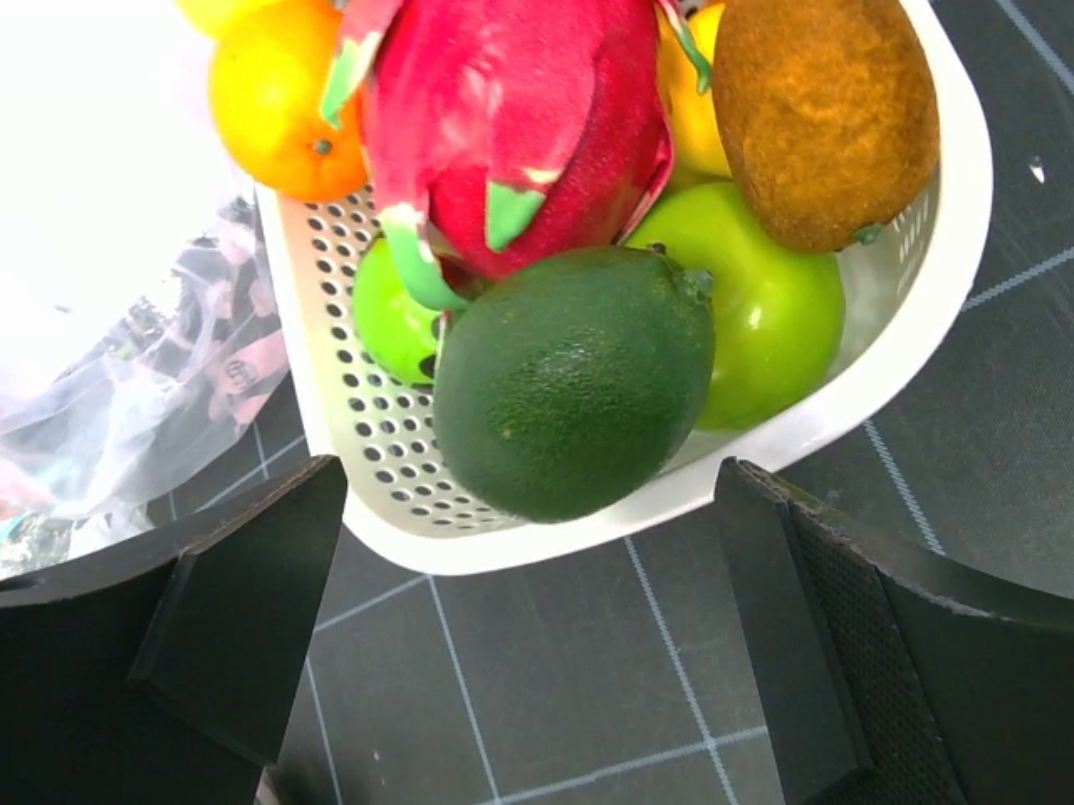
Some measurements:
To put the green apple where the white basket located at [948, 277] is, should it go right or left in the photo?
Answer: Right
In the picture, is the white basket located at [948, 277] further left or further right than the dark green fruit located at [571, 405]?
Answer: Right
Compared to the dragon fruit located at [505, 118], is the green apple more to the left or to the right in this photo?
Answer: Right
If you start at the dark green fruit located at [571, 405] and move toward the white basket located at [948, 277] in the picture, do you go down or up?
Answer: Up
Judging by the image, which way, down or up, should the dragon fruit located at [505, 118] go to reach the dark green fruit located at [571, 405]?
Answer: Down
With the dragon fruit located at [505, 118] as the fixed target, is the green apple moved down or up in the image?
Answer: Up
